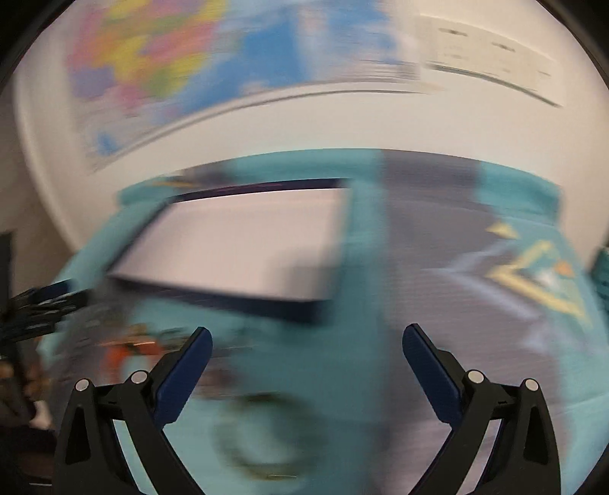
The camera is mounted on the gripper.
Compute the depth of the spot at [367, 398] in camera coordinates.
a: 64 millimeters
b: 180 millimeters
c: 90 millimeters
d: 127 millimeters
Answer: d
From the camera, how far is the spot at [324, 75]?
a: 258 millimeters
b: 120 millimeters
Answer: a
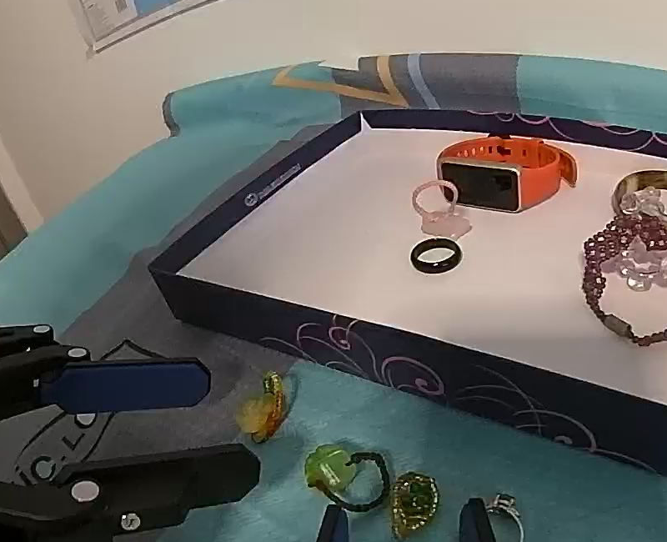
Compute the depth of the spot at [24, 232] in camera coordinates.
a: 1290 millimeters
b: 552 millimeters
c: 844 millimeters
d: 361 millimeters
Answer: a
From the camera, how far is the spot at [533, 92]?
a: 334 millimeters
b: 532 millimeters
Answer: a
